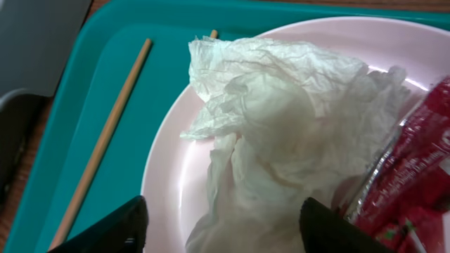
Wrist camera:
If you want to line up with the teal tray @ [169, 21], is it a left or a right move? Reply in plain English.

For alignment with the teal tray @ [169, 21], the direction of travel is left.

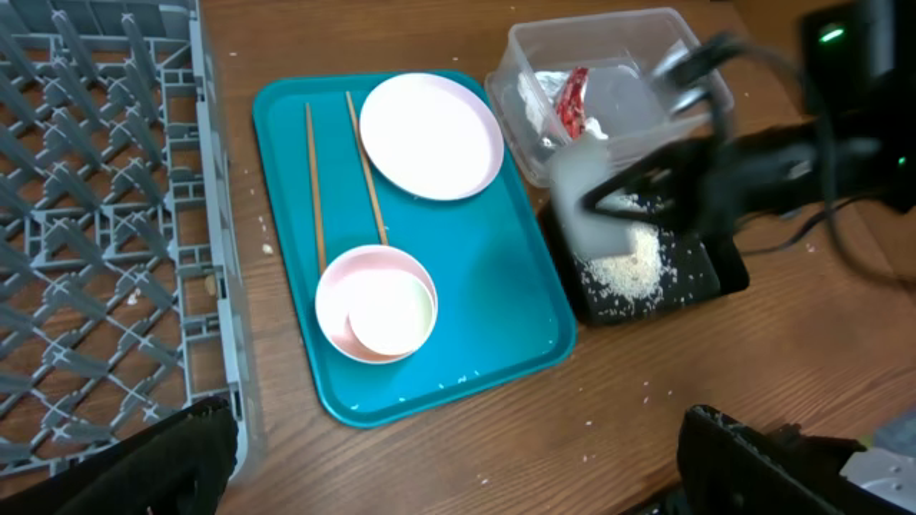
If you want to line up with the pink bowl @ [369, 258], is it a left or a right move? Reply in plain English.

For alignment with the pink bowl @ [369, 258], the direction of travel is left.

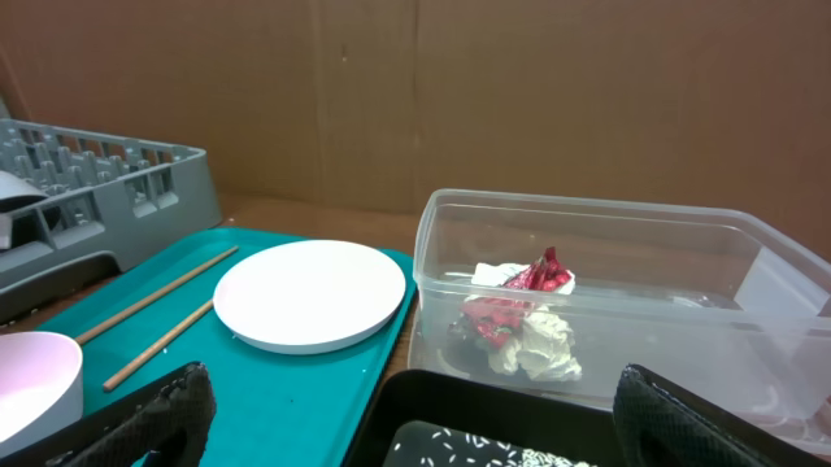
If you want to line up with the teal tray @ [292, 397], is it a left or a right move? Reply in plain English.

For alignment with the teal tray @ [292, 397], the direction of travel is left.

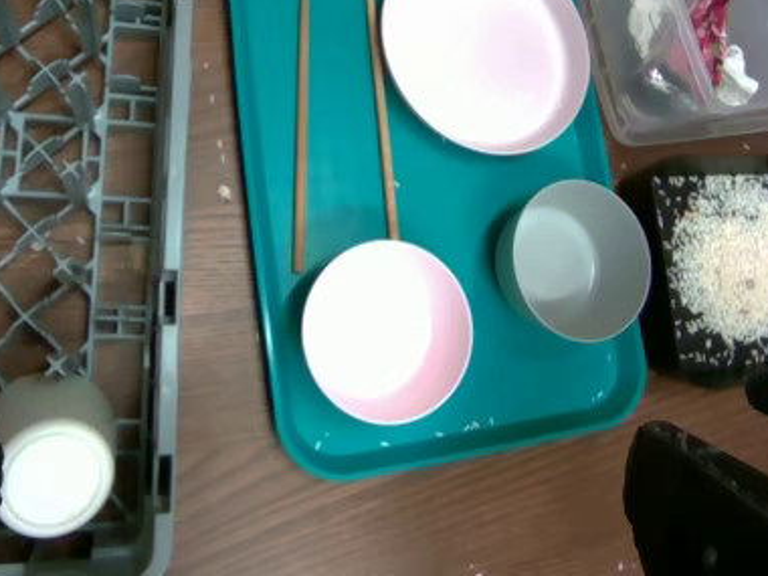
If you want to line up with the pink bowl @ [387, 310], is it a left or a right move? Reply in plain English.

For alignment with the pink bowl @ [387, 310], the direction of travel is right.

